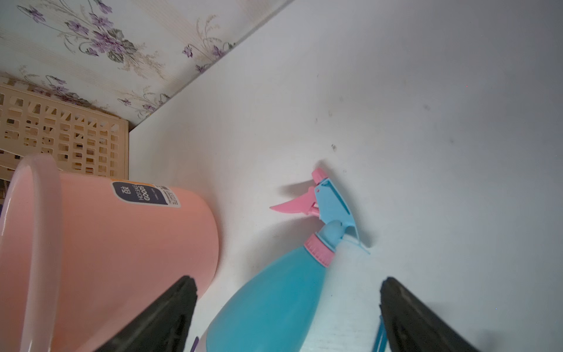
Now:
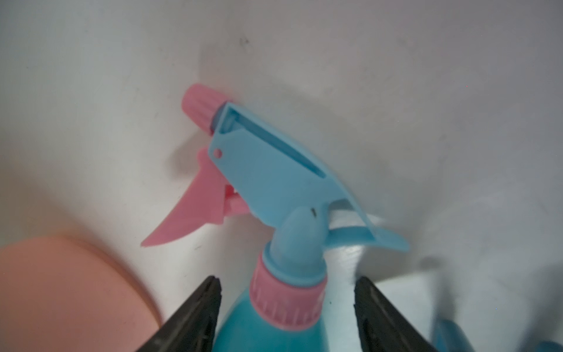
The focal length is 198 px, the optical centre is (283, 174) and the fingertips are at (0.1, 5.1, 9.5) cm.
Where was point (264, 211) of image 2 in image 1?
[325, 216]
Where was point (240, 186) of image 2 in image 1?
[320, 205]
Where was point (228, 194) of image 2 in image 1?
[312, 206]
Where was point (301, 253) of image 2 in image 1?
[330, 238]
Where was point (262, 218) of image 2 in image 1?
[322, 219]
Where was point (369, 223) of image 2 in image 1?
[359, 242]
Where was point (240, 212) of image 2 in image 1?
[315, 213]
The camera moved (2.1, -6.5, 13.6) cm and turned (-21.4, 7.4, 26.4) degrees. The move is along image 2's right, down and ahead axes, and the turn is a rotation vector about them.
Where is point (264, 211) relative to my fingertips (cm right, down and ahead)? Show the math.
Same point in image 1: (325, 216)
Lens distortion: small
Without the rotation = (325, 216) rotated by (21.4, -7.4, -26.4) degrees = (297, 126)
Shift in y = 126 - 211 = -85 px
Pixels from centre = 126 - 174 = -48 px
Depth = (focal length · move down - pixels from centre · move ahead) / shift = (198 · (-6.5) - (-48) · 13.6) / (-85) = (-1287 - (-652.8)) / (-85) = -634.2 / (-85) = 7.5 cm
Right of the camera = (x - centre x) · depth / focal length = (264 - 283) · 7.5 / 198 = -0.7 cm
Down from the camera = (y - centre y) · depth / focal length = (211 - 174) · 7.5 / 198 = 1.4 cm
From the fingertips = (right, down, depth) - fingertips = (-0.7, 1.4, 7.5) - (0.1, 5.1, 9.5) = (-0.8, -3.7, -2.0) cm
Would closing now pinch that exact spot? no
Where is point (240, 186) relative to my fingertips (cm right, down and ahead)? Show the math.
Same point in image 1: (320, 205)
Lens distortion: small, but non-square pixels can throw off triangulation
Depth ≈ 7.8 cm
Right of the camera = (x - centre x) · depth / focal length = (240 - 283) · 7.8 / 198 = -1.7 cm
Down from the camera = (y - centre y) · depth / focal length = (186 - 174) · 7.8 / 198 = 0.5 cm
From the fingertips = (right, down, depth) - fingertips = (-1.7, 0.5, 7.8) - (0.1, 5.1, 9.5) = (-1.8, -4.6, -1.7) cm
Would closing now pinch that exact spot? no
